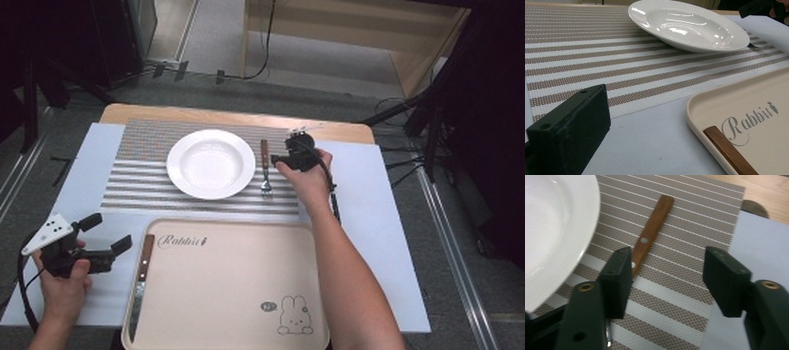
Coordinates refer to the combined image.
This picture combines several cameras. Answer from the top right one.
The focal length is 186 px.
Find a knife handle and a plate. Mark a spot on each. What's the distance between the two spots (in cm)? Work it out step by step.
Knife handle: at (732, 157), depth ≈ 14.7 cm
Plate: at (688, 23), depth ≈ 38.4 cm
Difference in the image plane ≈ 19.1 cm
Depth difference = 38.4 − 14.7 = 23.7 cm
Distance = √(difference in the image plane² + depth difference²) = √(19.1² + 23.7²) = 30.4 cm
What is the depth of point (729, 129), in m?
0.19
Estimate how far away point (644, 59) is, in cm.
25.5
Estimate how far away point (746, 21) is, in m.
0.56
